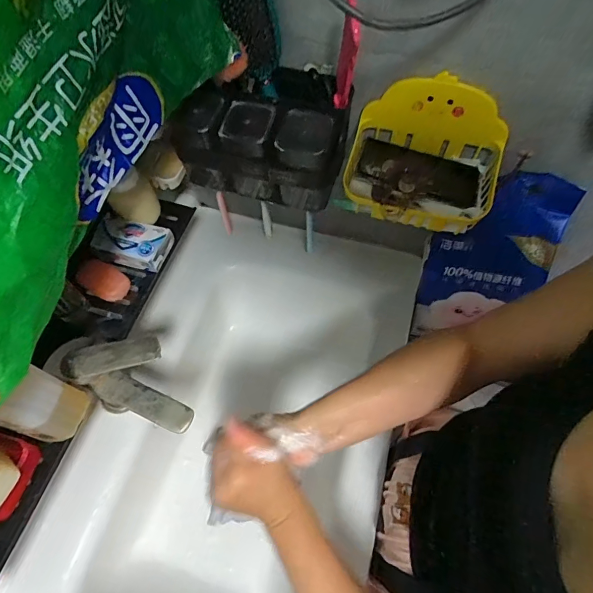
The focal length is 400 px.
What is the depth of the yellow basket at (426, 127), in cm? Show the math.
Opposite edges: (447, 72), (408, 225)
True span: about 20.5 cm
Span in the image = sqrt((447 - 408)^2 + (225 - 72)^2) = 158 px
Distance from the camera = focal length * true span / span in the image = 400 * 20.5 / 158 = 51.9 cm
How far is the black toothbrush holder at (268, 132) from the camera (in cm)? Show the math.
Opposite edges: (168, 132), (348, 132)
True span: about 24.4 cm
Span in the image = 348 - 168 = 180 px
Distance from the camera = focal length * true span / span in the image = 400 * 24.4 / 180 = 54.2 cm
